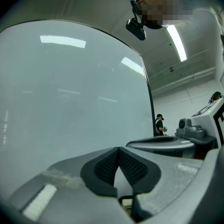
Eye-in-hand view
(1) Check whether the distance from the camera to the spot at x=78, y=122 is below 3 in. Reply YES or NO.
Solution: NO.
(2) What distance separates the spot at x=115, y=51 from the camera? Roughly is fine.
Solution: Around 11 in.
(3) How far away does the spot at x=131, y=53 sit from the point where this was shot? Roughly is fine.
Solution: Around 14 in.
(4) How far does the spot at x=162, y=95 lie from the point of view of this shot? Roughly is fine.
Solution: Around 103 in.
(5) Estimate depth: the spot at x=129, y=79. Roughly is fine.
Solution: Around 12 in.
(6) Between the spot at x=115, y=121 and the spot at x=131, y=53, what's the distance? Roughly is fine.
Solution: Around 18 in.
